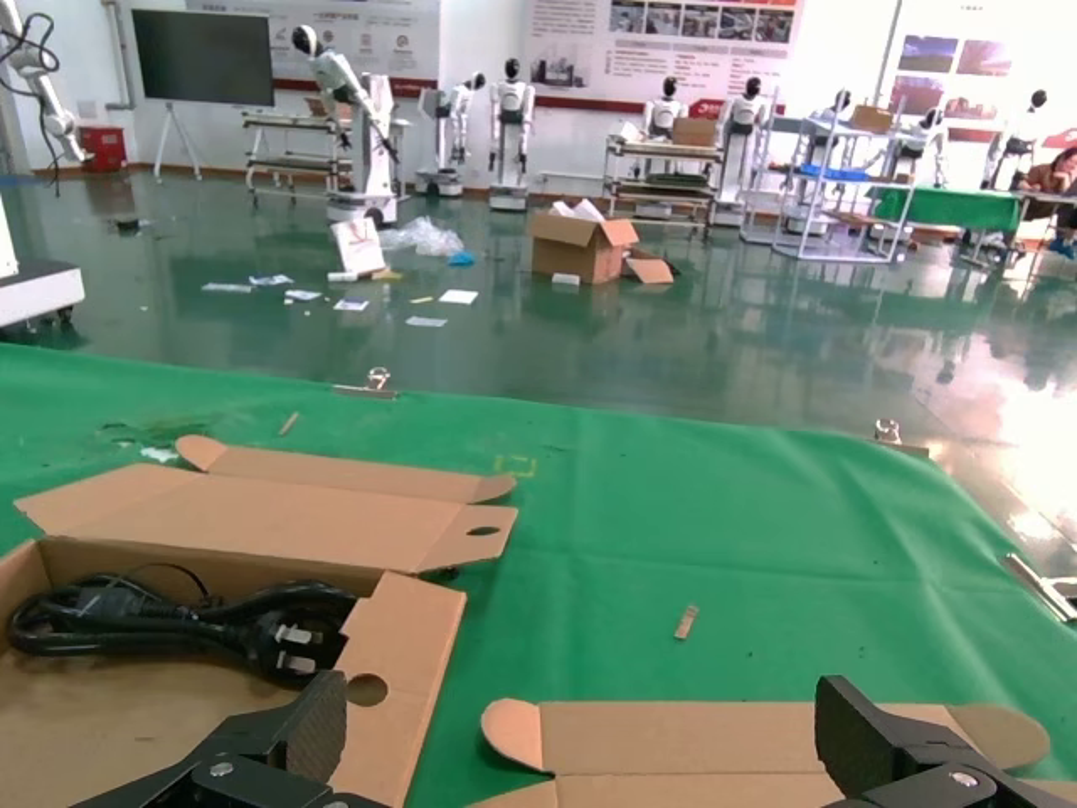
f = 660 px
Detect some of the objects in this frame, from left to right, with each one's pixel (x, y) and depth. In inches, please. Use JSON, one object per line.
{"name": "white humanoid robot", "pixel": [29, 288], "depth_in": 100.1}
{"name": "open cardboard box", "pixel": [76, 729], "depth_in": 13.2}
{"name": "red box", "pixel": [106, 147], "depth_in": 221.5}
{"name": "black display screen", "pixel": [184, 56], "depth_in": 213.2}
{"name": "black power cable", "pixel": [286, 633], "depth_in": 14.8}
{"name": "white humanoid robot", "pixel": [371, 100], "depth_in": 188.2}
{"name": "clear plastic bag", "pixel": [423, 234], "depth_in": 186.8}
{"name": "white humanoid robot", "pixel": [450, 113], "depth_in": 224.4}
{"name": "white humanoid robot", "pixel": [512, 100], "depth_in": 218.5}
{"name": "open cardboard box", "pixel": [588, 249], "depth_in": 155.3}
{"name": "open cardboard box", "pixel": [599, 754], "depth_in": 13.9}
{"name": "white humanoid robot", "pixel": [742, 118], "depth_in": 198.5}
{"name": "white humanoid robot", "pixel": [912, 142], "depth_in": 183.9}
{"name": "white humanoid robot", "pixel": [1012, 152], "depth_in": 189.3}

